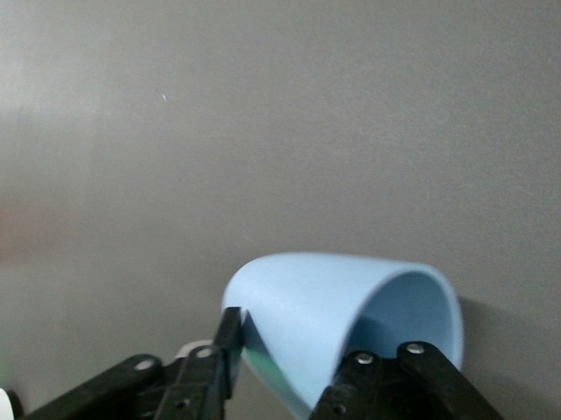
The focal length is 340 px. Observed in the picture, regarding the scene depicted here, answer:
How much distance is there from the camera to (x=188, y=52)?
31.6cm

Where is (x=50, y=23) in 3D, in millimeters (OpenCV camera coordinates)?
(-372, -305, 539)

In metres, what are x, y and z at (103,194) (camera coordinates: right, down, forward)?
(-0.208, -0.022, 0.392)

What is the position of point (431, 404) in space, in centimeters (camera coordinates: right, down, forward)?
(3.9, 5.1, 8.9)

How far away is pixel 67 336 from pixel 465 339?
451 millimetres

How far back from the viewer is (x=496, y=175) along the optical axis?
0.529 feet

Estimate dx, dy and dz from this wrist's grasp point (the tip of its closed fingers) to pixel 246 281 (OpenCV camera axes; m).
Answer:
(-0.007, -0.030, -0.002)

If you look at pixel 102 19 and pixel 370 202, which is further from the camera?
pixel 102 19

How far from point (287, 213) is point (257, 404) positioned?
13.5 cm

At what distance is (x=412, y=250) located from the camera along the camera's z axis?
0.182 meters

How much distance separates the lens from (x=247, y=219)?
255 mm

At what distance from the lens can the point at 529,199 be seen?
0.153 meters

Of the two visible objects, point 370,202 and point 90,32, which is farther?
point 90,32

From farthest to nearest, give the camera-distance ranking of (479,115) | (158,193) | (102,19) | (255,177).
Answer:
(102,19)
(158,193)
(255,177)
(479,115)

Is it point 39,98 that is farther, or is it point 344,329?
point 39,98

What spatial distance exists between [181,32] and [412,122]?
0.252m

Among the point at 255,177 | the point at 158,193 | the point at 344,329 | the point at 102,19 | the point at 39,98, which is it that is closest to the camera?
the point at 344,329

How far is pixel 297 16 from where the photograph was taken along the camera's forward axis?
0.241 metres

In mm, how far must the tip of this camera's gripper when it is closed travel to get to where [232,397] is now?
117

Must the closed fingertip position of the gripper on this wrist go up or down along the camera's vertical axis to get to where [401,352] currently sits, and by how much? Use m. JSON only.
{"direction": "up", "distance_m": 0.018}

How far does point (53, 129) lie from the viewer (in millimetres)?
501

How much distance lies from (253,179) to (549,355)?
19.5cm

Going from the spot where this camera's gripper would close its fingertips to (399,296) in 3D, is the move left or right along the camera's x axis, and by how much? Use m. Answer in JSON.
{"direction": "right", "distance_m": 0.066}

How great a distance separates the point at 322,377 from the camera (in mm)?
97

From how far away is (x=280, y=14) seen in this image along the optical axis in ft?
0.822

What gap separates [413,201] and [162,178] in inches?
9.25
